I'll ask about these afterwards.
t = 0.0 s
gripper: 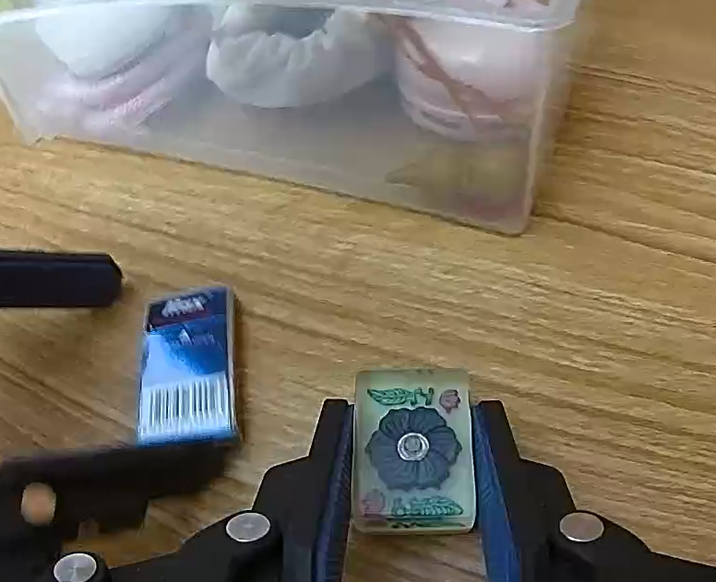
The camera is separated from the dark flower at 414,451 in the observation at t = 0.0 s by 12 centimeters.
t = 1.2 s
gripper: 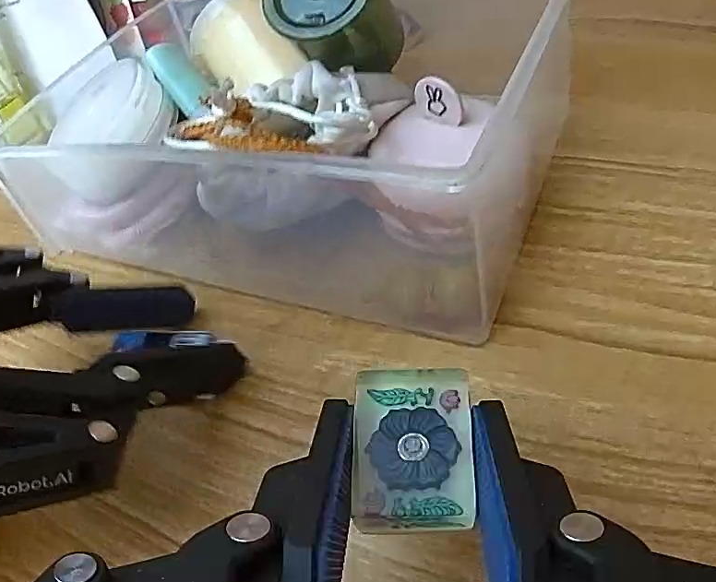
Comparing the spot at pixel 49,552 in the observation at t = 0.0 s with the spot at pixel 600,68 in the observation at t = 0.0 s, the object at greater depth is the spot at pixel 600,68 in the observation at t = 0.0 s.
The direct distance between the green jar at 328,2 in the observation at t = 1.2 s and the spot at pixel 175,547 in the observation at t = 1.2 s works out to 18 centimeters.
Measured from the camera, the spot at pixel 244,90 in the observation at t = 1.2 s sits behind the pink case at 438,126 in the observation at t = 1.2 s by 5 centimeters.
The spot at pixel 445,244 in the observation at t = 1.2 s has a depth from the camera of 15 centimeters.
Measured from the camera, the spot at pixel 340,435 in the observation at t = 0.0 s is 11 centimeters away.
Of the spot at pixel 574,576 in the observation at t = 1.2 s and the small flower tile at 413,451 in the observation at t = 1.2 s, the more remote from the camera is the small flower tile at 413,451 in the observation at t = 1.2 s.
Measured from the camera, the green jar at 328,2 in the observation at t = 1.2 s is 17 centimeters away.
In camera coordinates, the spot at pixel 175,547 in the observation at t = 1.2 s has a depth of 16 centimeters.
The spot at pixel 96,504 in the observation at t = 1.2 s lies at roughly 18 centimeters from the camera.
